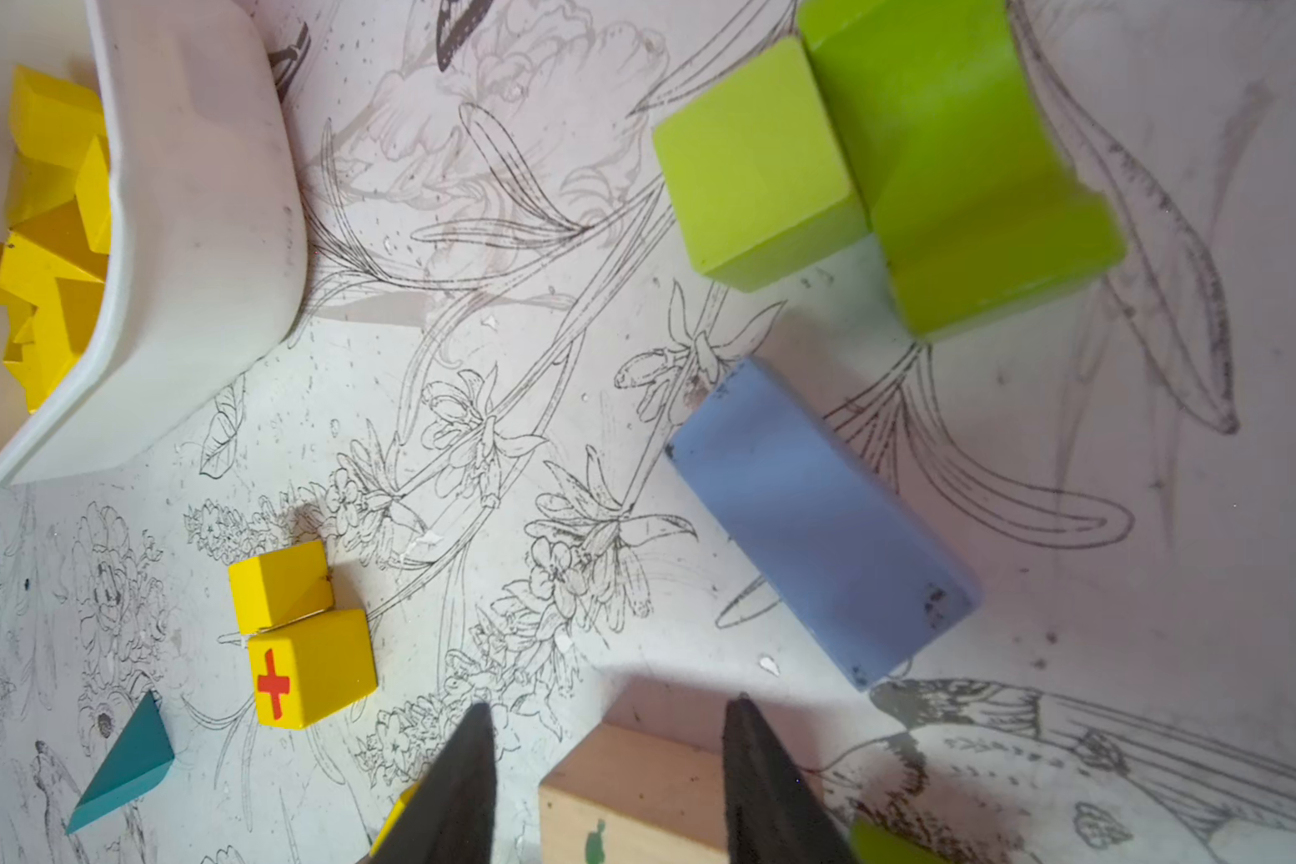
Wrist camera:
If a scanner moves across this frame right to left, which of the bare tan wooden block near <630, 798> or the blue block near <863, 573> gets scanned earlier? Answer: The blue block.
Want the blue block near <863, 573> closer to the image centre? Push it from which side, left or right? Answer: Right.
